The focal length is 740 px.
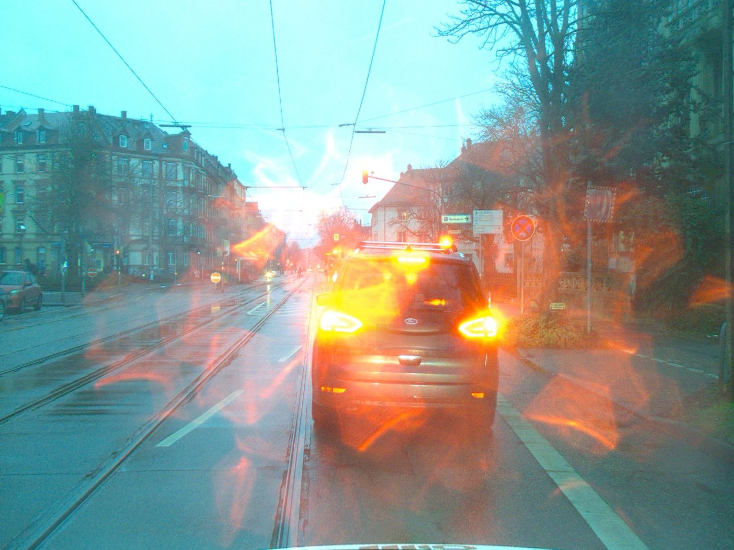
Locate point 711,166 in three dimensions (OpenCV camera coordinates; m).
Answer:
(11.23, -3.37, 23.96)

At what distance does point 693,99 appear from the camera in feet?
82.7

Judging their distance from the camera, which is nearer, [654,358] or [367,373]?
[367,373]

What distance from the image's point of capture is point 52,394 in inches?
367

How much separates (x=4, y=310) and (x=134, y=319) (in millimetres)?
4961

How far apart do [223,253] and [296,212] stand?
536 centimetres

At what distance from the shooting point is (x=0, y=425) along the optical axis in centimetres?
764

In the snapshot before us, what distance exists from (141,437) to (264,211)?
140ft

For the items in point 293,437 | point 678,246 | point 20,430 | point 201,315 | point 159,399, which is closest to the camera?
point 293,437

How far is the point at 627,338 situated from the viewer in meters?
16.9

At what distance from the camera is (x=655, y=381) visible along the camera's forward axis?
1091cm

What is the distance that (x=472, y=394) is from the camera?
21.9ft

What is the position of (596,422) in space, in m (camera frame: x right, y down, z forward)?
(2.51, 1.54, 8.08)

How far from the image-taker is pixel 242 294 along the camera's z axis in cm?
4869

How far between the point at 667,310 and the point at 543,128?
571 centimetres

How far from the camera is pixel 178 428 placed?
7334 millimetres

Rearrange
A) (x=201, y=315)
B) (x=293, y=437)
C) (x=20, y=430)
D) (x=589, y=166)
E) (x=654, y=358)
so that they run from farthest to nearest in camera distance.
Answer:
(x=201, y=315), (x=589, y=166), (x=654, y=358), (x=20, y=430), (x=293, y=437)

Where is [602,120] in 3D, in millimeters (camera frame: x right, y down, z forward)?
(6993, -4377, 21847)

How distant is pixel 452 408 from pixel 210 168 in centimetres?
4340

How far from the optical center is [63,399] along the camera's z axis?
29.5 ft

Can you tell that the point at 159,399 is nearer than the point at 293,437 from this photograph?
No

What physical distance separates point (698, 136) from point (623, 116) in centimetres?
250

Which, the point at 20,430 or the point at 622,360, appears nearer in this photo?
the point at 20,430
